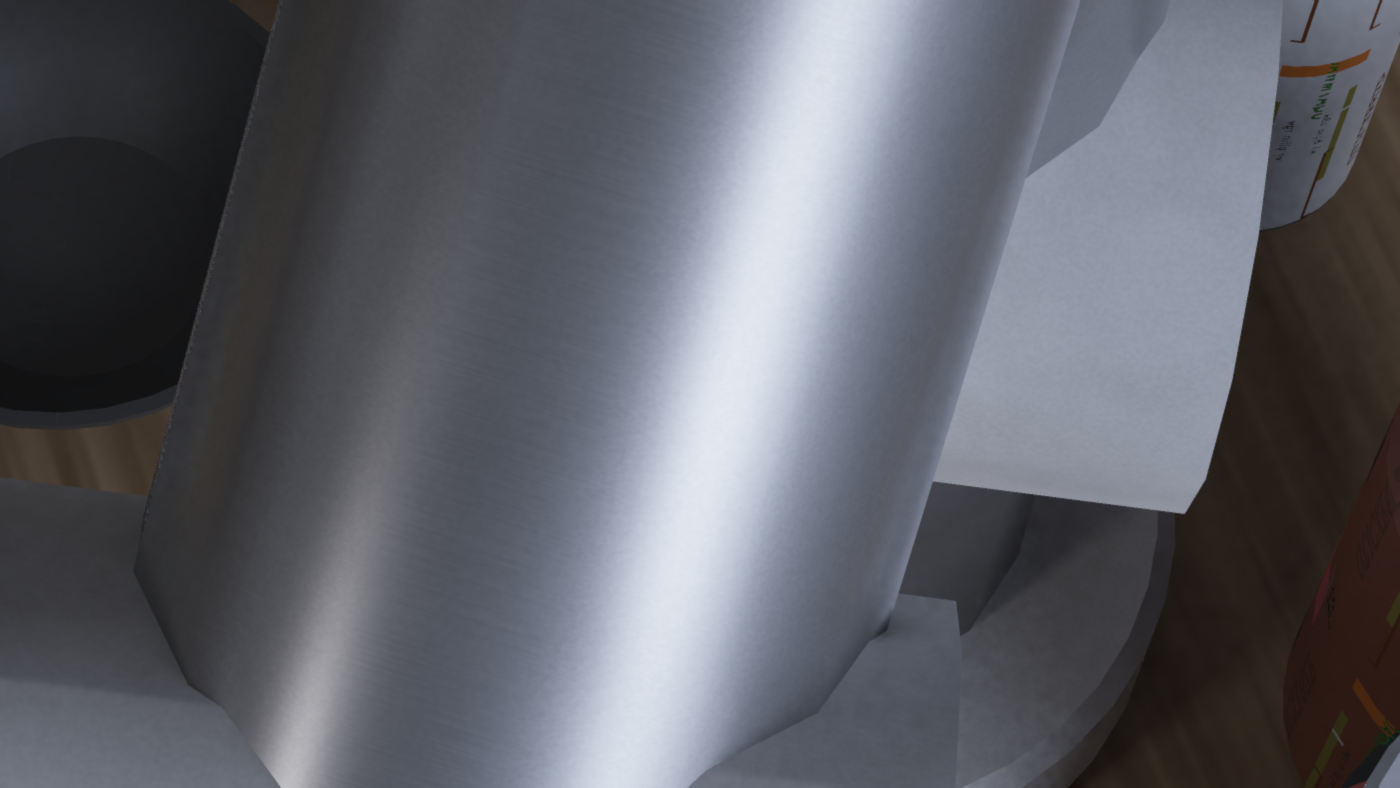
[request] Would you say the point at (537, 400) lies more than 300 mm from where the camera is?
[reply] Yep.
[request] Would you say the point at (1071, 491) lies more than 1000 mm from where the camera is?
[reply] Nope.
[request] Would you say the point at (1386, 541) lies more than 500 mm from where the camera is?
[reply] Yep.
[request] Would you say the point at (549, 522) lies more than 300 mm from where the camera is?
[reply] Yep.
